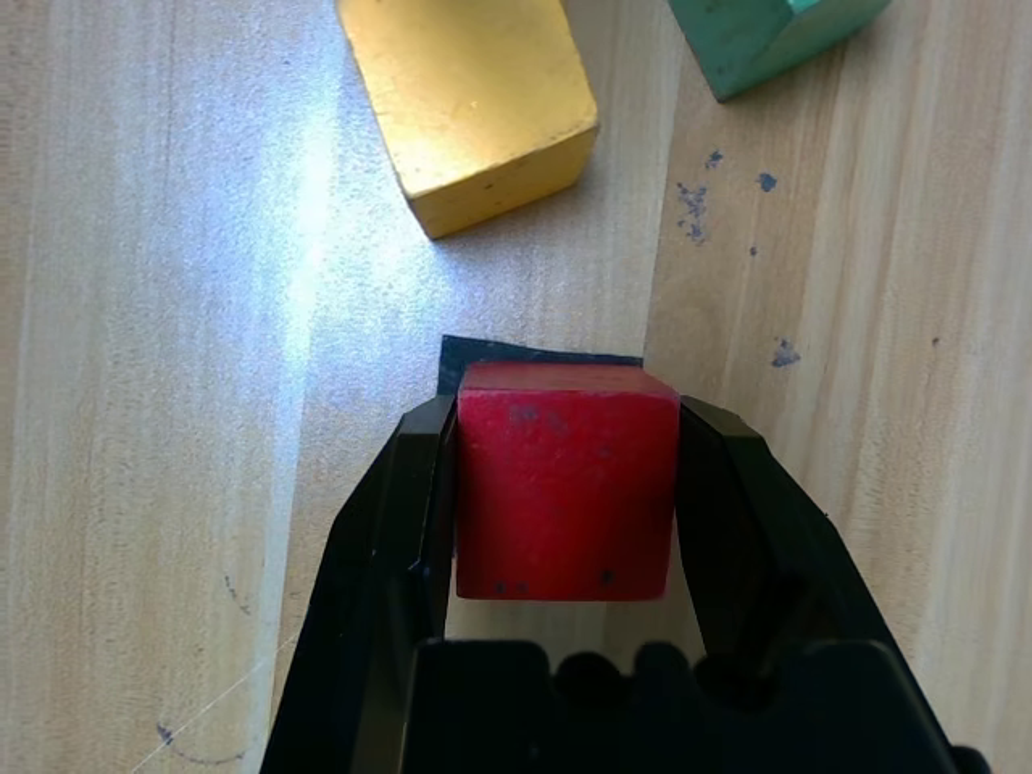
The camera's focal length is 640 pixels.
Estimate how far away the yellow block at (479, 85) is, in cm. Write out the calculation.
True span: about 4.0 cm
Edges: (379, 122), (577, 51)
Span in pixels = sqrt((577 - 379)^2 + (122 - 51)^2) = 210 px
Depth = focal length * true span / span in pixels = 640 * 4.0 / 210 = 12.2 cm
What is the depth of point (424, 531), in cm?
8.5
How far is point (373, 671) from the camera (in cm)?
6.8
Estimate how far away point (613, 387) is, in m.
0.12
